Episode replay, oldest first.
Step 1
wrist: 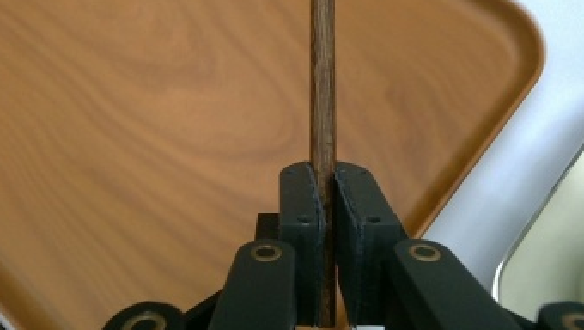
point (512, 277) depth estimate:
6 in
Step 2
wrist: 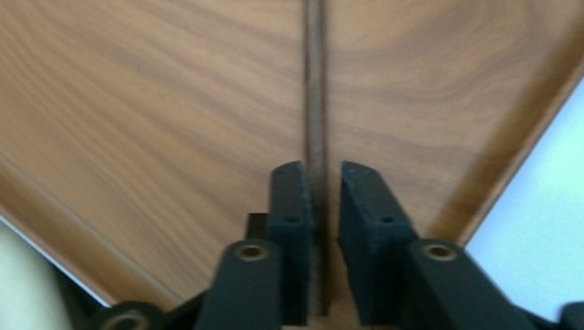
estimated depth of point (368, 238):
3 in
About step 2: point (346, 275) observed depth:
4 in
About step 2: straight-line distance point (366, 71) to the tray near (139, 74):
3 in
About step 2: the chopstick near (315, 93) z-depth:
5 in
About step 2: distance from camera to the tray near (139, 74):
5 in
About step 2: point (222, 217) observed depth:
5 in
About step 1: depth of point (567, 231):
7 in
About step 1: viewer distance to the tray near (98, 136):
7 in
